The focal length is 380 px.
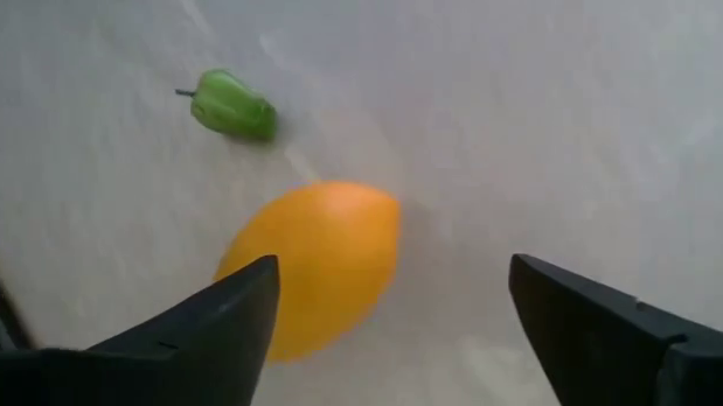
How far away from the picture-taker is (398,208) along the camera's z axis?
0.571 ft

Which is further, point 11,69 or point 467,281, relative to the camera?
point 11,69

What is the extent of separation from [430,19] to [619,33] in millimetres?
87

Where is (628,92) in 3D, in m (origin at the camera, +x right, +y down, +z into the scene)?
(0.121, -0.050, 0.170)

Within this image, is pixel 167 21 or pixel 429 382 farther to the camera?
pixel 167 21

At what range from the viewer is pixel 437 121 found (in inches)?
7.01

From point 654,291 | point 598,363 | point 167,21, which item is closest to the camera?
point 598,363

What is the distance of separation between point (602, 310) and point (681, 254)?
131 mm

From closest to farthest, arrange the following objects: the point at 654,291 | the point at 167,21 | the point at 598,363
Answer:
the point at 598,363 < the point at 654,291 < the point at 167,21

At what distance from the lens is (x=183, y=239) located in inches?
7.36

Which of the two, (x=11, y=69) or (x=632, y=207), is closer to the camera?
(x=632, y=207)

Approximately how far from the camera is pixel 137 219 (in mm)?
190

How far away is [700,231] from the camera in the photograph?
16.1cm

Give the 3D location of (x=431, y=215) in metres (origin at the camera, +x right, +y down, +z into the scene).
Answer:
(0.032, 0.006, 0.175)

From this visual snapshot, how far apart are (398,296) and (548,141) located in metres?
0.098

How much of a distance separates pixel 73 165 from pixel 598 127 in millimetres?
259

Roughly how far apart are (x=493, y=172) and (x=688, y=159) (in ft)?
0.278

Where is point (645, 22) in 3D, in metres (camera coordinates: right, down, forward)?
(0.130, -0.083, 0.171)

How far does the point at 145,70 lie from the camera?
0.645 feet

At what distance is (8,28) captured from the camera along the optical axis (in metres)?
0.209

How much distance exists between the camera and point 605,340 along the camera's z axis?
69mm

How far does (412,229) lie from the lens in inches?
6.90

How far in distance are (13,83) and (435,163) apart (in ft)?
0.750
